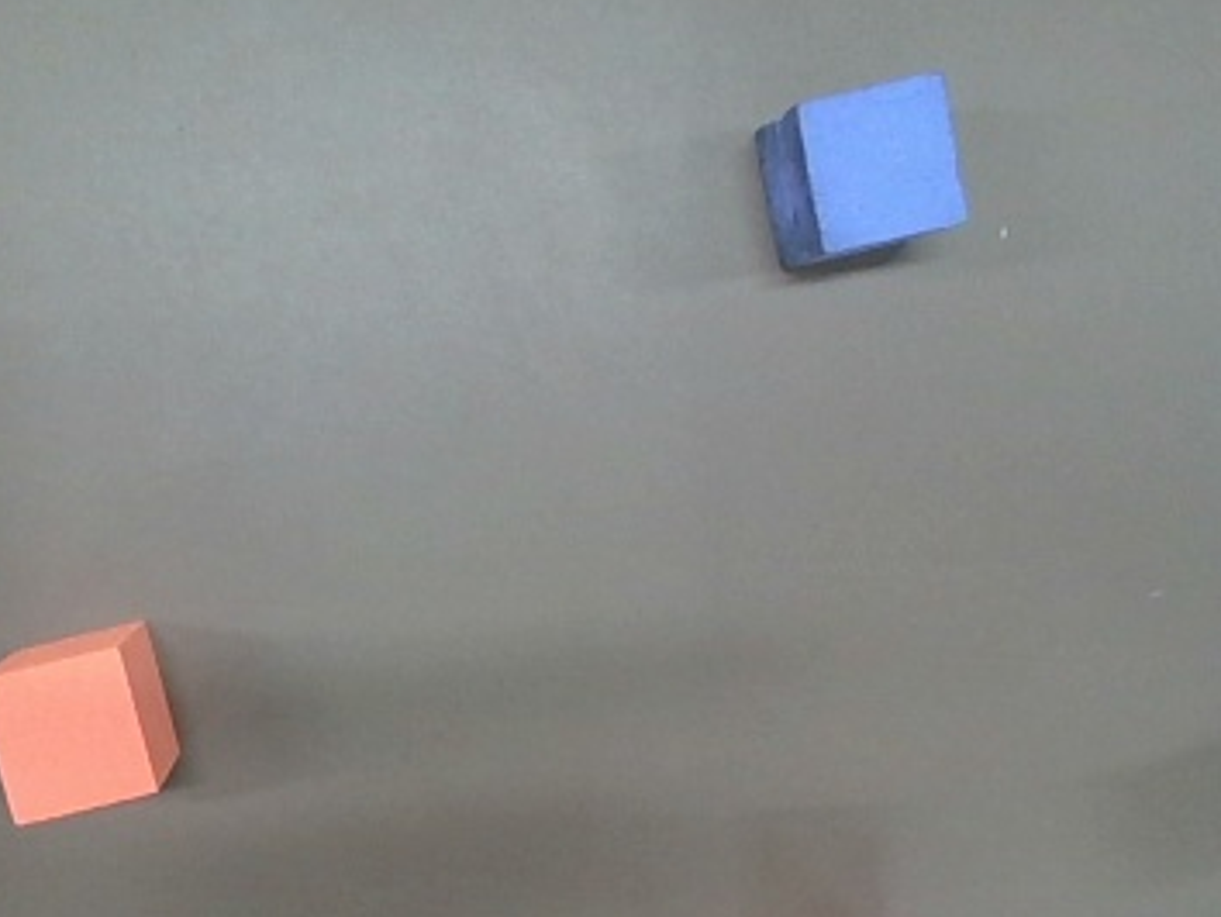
Input: To widen the gap between the block at pixel 77,711 and the small sky-blue foam cube at pixel 857,167 by moving only the block at pixel 77,711, should it be shoved left or right in the image?
Output: Left.
Input: Filling the blank in 'the small sky-blue foam cube at pixel 857,167 is to the ___ of the block at pixel 77,711', which word makes it false, right or left?
Output: Left.
